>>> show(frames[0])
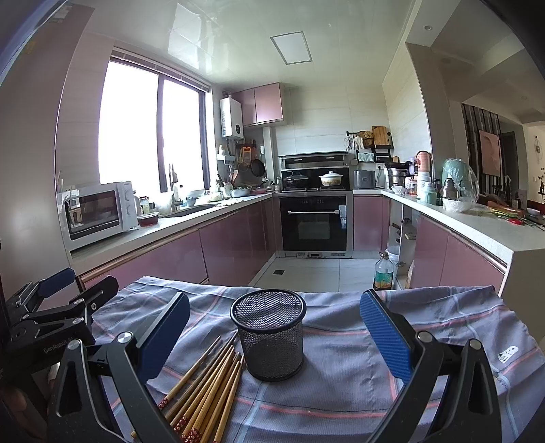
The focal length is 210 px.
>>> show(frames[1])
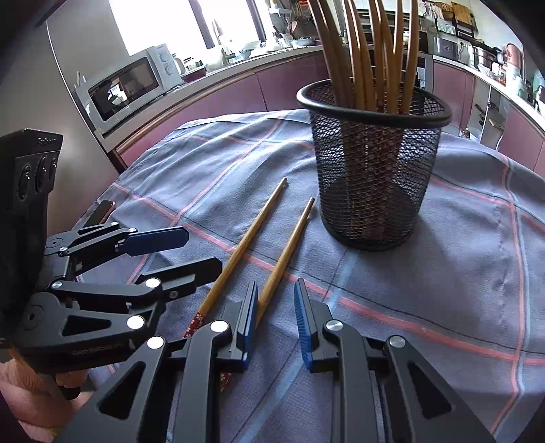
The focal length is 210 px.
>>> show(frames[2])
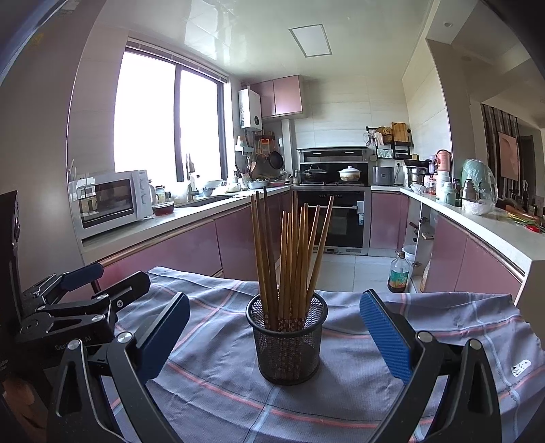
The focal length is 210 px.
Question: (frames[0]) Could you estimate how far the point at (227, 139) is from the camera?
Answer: 2.36 meters

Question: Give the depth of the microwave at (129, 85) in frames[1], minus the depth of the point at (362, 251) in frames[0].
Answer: -1.71 meters

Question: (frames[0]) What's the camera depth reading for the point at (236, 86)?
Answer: 2.19 meters

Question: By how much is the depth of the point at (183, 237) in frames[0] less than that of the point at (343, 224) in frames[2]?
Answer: 1.21 meters

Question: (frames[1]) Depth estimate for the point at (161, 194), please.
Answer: 0.24 meters

